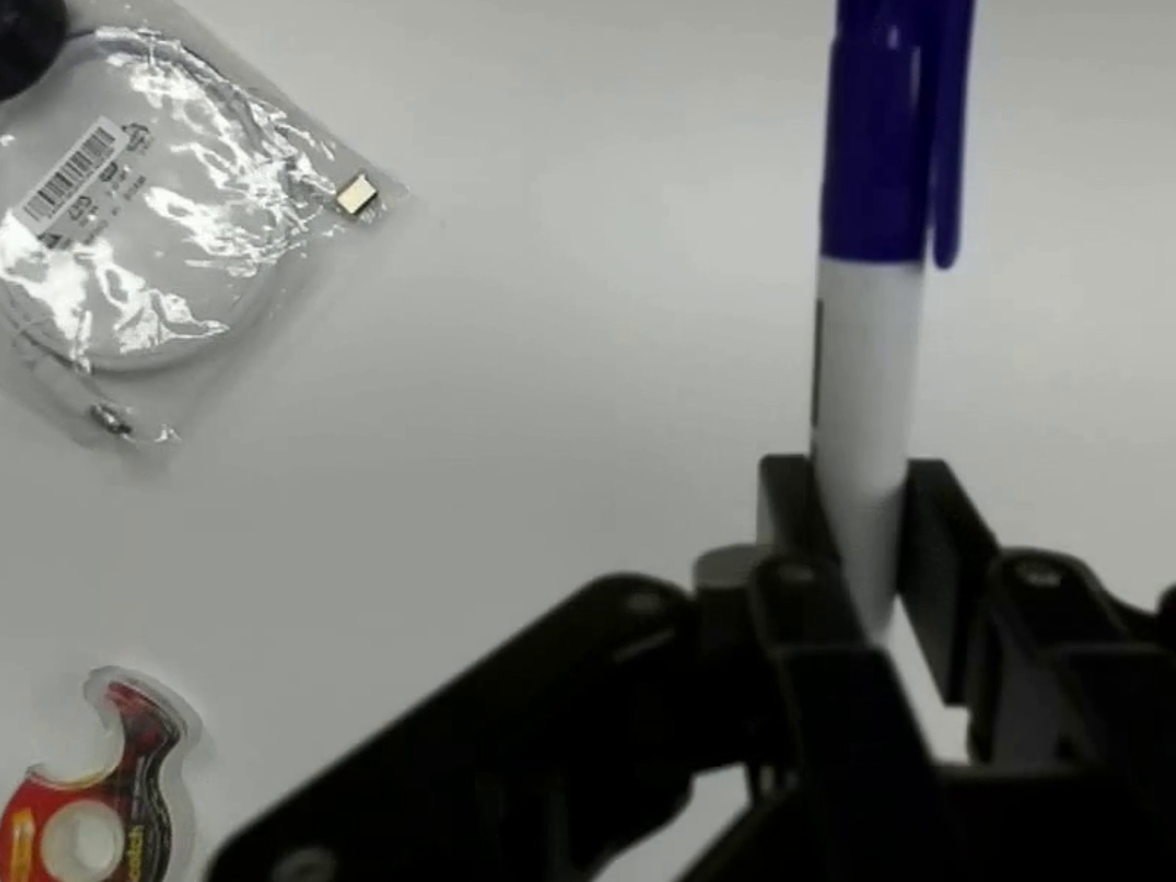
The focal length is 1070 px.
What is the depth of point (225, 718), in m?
0.400
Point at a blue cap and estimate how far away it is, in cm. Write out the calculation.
Position in the image: (906, 10)
Endpoints: (828, 112), (963, 120)
Apparent span = √((963 − 828)² + (120 − 112)²) = 135 px
Actual span ≈ 1.8 cm
Distance from the camera = focal length × actual span / apparent span = 1070 × 1.8 / 135 = 14.3 cm
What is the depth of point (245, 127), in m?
0.415
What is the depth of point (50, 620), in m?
0.403
